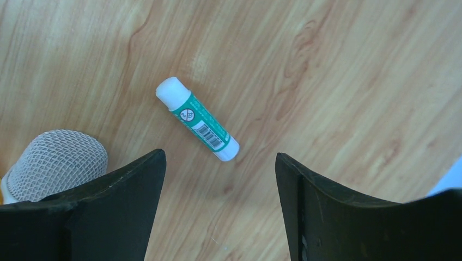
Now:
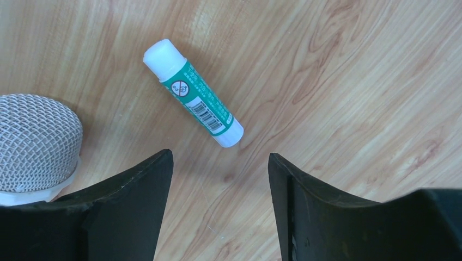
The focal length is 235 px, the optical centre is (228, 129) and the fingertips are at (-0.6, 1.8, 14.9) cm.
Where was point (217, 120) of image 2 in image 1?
[218, 138]
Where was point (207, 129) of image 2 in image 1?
[209, 147]
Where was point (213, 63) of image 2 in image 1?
[210, 92]
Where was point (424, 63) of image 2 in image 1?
[375, 79]
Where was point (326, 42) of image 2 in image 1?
[297, 69]
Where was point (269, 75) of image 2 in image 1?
[255, 98]
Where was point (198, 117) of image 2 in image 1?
[202, 137]
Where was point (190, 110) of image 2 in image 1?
[195, 132]
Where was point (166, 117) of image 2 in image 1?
[173, 140]
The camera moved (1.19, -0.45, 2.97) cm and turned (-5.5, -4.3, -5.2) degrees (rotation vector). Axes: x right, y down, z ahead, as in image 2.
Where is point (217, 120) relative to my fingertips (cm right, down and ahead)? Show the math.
Same point in image 1: (218, 138)
Lens distortion: small
With the camera's turn undone = (218, 138) rotated by (5.5, 4.3, 5.2) degrees = (236, 115)
Disparity in x = 236 - 217 = 19 px
Pixels from centre = 236 - 228 = 8 px
Depth = (focal length · move right - pixels from centre · move ahead) / disparity = (235 · 1.19 - 8 · 2.97) / 19 = (279.65 - 23.76) / 19 = 255.89 / 19 = 13.5 cm
Right of the camera = (x - centre x) · depth / focal length = (217 - 228) · 13.5 / 235 = -0.6 cm
Down from the camera = (y - centre y) · depth / focal length = (120 - 129) · 13.5 / 235 = -0.5 cm
Offset = (right, down, depth) - fingertips = (-0.6, -0.5, 13.5) - (-0.6, 1.8, 14.9) = (0.0, -2.3, -1.4) cm
Between the fingers? no
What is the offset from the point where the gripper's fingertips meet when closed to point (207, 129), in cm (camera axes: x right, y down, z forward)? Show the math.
Same point in image 1: (209, 147)
Lens distortion: small
With the camera's turn undone = (209, 147) rotated by (5.5, 4.3, 5.2) degrees = (226, 123)
Disparity in x = 226 - 207 = 19 px
Pixels from centre = 226 - 228 = -2 px
Depth = (focal length · move right - pixels from centre · move ahead) / disparity = (235 · 1.19 - (-2) · 2.97) / 19 = (279.65 - (-5.94)) / 19 = 285.59 / 19 = 15.0 cm
Right of the camera = (x - centre x) · depth / focal length = (207 - 228) · 15.0 / 235 = -1.3 cm
Down from the camera = (y - centre y) · depth / focal length = (129 - 129) · 15.0 / 235 = 0.0 cm
Offset = (right, down, depth) - fingertips = (-1.3, 0.0, 15.0) - (-0.6, 1.8, 14.9) = (-0.7, -1.8, 0.1) cm
Between the fingers? maybe
